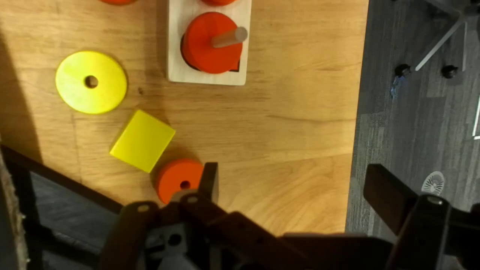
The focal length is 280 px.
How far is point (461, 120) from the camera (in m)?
1.80
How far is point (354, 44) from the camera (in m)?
0.24
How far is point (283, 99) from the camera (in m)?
0.22
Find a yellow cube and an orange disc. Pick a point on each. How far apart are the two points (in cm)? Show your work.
Yellow cube: pixel (147, 134), depth ~ 16.9 cm
Orange disc: pixel (214, 60), depth ~ 17.1 cm
Gap in the image plane ~ 6.2 cm
Depth gap = 17.1 - 16.9 = 0.2 cm
Straight-line distance = sqrt(gap in the image plane**2 + depth gap**2) = sqrt(6.2**2 + 0.2**2) = 6.2 cm
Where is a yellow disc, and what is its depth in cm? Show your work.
Location: (87, 66)
Edges: (91, 51), (91, 113)
Apparent size = 113 - 51 = 62 px
Actual size ~ 3.5 cm
Depth = focal length * actual size / apparent size = 280 * 3.5 / 62 = 15.8 cm
